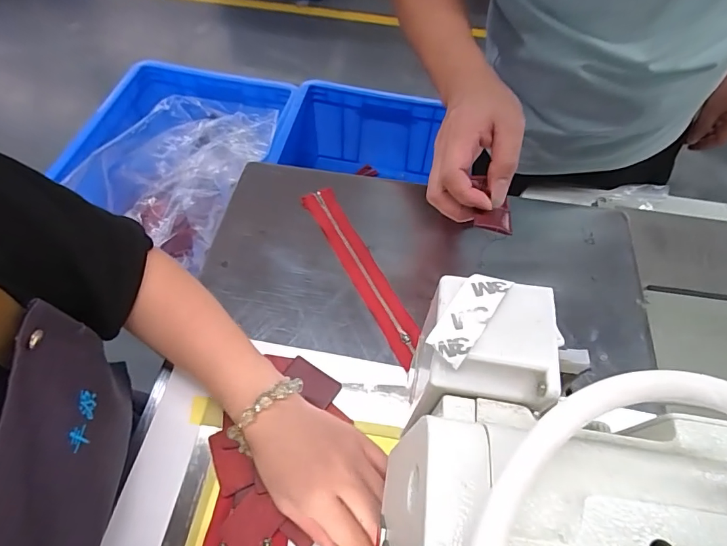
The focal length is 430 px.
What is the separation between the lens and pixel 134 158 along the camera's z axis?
821 millimetres

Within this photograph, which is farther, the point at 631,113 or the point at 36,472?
the point at 631,113

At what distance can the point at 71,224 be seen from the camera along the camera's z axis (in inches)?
11.48

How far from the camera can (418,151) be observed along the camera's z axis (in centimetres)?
95.4

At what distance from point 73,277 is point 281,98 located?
2.439ft

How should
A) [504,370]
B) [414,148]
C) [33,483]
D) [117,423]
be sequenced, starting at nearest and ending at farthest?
[504,370]
[33,483]
[117,423]
[414,148]

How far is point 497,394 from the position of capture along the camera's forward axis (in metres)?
0.16

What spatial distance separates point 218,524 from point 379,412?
0.15 metres

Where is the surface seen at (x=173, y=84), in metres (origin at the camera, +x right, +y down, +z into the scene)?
(-0.416, -0.413, 0.952)

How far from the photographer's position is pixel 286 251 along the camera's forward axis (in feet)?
1.55

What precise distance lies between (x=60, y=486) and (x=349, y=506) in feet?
0.58

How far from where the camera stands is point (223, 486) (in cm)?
35.0

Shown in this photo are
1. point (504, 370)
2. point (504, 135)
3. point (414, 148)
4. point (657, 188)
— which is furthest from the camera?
point (414, 148)

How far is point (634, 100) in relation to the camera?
0.50m

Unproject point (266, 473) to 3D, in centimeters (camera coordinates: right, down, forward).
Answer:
(-7.0, 14.3, 31.0)

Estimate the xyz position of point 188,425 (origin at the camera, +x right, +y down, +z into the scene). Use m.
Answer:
(-0.151, 0.132, 0.376)

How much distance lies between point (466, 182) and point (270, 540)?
318 mm

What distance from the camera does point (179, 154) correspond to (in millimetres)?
831

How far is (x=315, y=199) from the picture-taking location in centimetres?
50.8

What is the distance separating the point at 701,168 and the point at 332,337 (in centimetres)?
195.2

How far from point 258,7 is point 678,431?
2.58m

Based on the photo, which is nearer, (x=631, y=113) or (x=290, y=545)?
(x=290, y=545)

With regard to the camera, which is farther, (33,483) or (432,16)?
(432,16)
